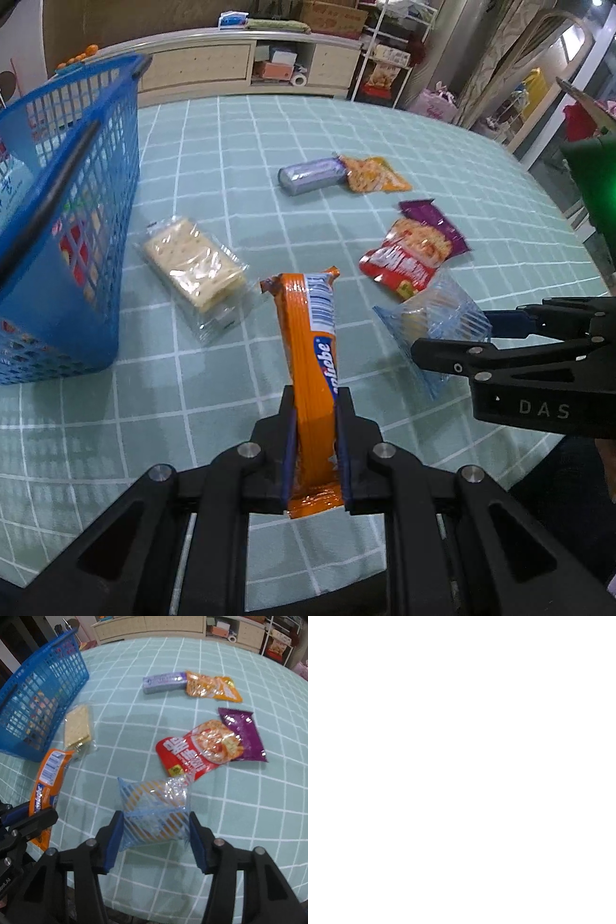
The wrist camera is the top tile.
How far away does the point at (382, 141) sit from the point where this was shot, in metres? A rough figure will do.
0.35

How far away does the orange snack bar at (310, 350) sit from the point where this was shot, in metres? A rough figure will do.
0.11

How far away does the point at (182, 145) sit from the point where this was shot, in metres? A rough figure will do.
0.27

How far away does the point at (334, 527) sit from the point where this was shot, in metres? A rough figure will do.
0.13

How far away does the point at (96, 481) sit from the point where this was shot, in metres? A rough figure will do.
0.11

